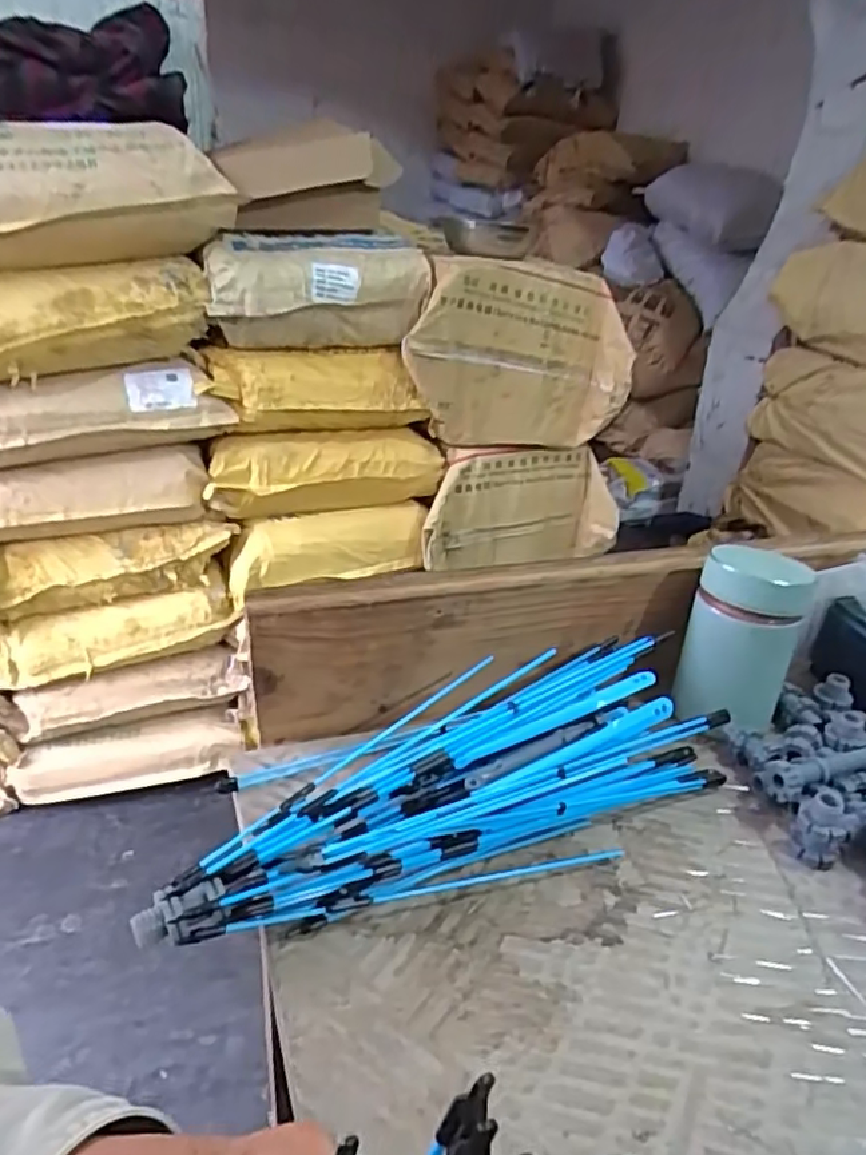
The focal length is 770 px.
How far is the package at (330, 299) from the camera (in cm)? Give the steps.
Edge pixels: (208, 287), (431, 287)
Physical span ~ 38.9 cm
Apparent span = 431 - 208 = 223 px
Depth = focal length * physical span / apparent span = 770 * 38.9 / 223 = 134.3 cm
